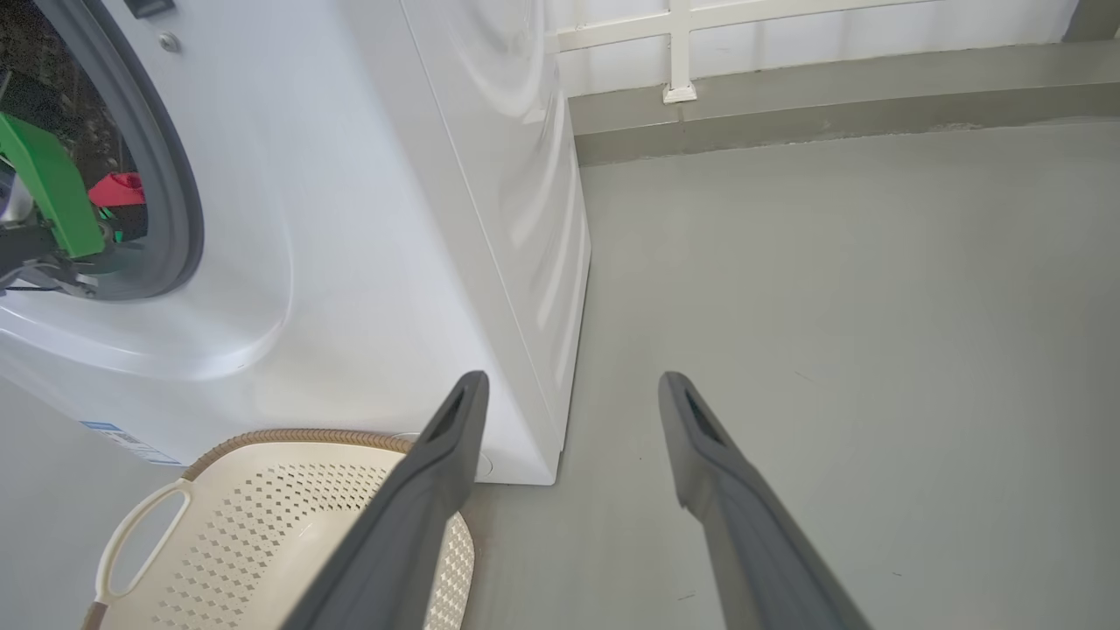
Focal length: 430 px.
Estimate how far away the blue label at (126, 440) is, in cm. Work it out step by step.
Actual size ≈ 10.8 cm
Edge pixels: (90, 420), (170, 465)
Size in pixels = √((170 − 90)² + (465 − 420)²) = 92 px
Depth = focal length × actual size ÷ size in pixels = 430 × 10.8 ÷ 92 = 50.5 cm
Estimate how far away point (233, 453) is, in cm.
42.8
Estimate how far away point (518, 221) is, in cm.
34.4
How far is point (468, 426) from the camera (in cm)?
8.2
